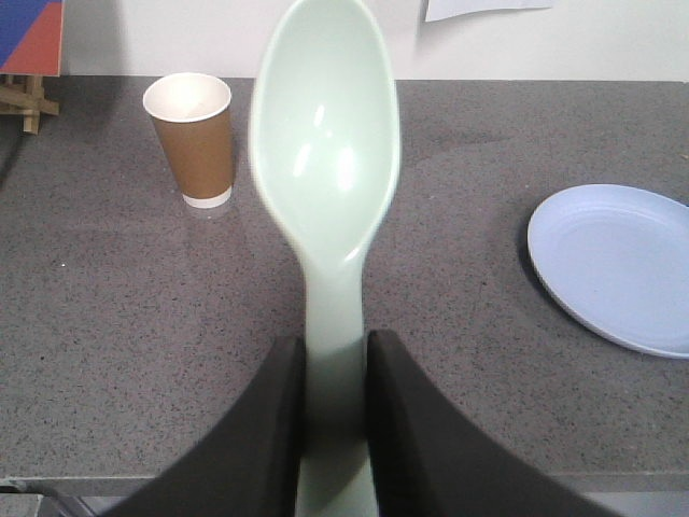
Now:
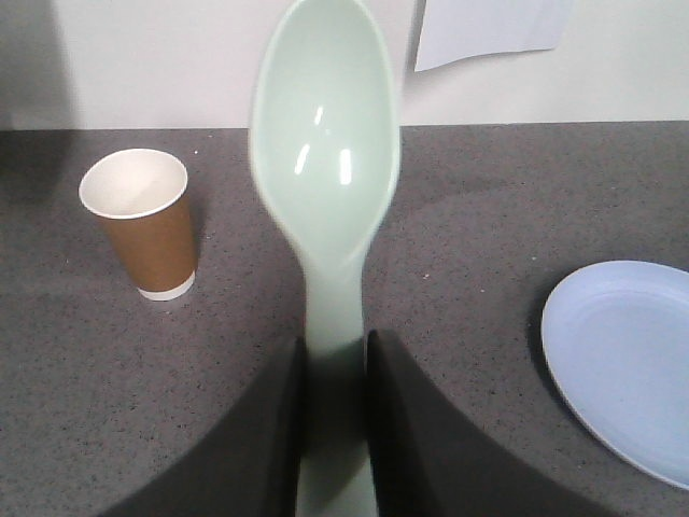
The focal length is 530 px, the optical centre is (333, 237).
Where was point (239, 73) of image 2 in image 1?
[271, 26]
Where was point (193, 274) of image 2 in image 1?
[230, 188]
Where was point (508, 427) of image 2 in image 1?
[496, 307]
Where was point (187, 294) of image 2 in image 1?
[225, 205]
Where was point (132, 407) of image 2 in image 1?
[182, 284]
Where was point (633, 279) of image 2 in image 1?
[612, 200]
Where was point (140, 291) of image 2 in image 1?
[185, 198]
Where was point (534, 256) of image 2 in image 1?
[527, 185]
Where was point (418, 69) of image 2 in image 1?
[428, 19]
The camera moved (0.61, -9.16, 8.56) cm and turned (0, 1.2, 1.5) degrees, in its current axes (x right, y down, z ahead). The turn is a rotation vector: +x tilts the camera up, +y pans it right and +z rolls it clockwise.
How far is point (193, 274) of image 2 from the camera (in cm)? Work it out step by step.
Match in image 1: (230, 188)
Lens distortion: small
Without the rotation = (230, 188) rotated by (0, -1.2, -1.5) degrees = (217, 191)
Disparity in y = 191 - 274 = -83 px
Pixels from centre = 191 - 237 = -46 px
Depth = (focal length * move down - pixels from centre * move ahead) / disparity = (530 * (-9.16) - (-46) * 8.56) / (-83) = (-4854.8 - (-393.76)) / (-83) = -4461.04 / (-83) = 53.7 cm
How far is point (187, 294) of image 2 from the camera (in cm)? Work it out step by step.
Match in image 1: (225, 205)
Lens distortion: small
Without the rotation = (225, 205) rotated by (0, -1.2, -1.5) degrees = (213, 208)
Disparity in y = 208 - 294 = -86 px
Pixels from centre = 208 - 237 = -29 px
Depth = (focal length * move down - pixels from centre * move ahead) / disparity = (530 * (-9.16) - (-29) * 8.56) / (-86) = (-4854.8 - (-248.24)) / (-86) = -4606.56 / (-86) = 53.6 cm
